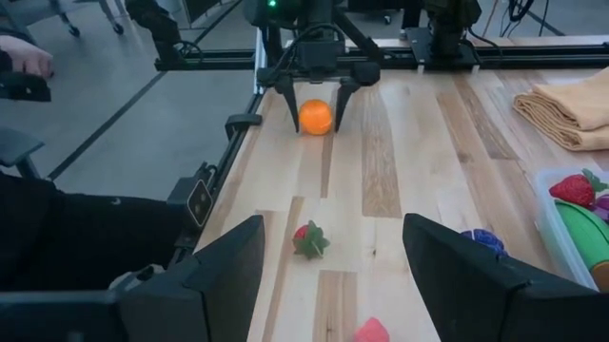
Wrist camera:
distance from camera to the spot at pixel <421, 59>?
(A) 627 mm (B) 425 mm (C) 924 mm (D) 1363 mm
(A)
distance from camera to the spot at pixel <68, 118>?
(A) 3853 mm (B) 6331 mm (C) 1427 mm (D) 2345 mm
(D)
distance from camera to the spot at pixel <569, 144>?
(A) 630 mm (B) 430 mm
(B)
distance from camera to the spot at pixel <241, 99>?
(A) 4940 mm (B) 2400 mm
(B)
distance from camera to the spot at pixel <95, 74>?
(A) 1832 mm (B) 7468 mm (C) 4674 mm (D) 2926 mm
(D)
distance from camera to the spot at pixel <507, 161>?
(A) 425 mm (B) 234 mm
(A)
